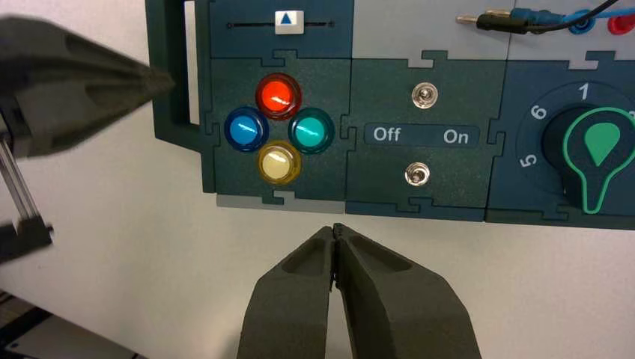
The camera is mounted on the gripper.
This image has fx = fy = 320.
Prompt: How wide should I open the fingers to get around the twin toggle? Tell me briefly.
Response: Close to 0.7 in.

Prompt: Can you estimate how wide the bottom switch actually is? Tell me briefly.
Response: Close to 0.7 in.

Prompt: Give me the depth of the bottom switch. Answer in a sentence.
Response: That's 8.8 in.

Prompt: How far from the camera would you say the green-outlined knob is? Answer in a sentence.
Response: It's 7.4 in away.

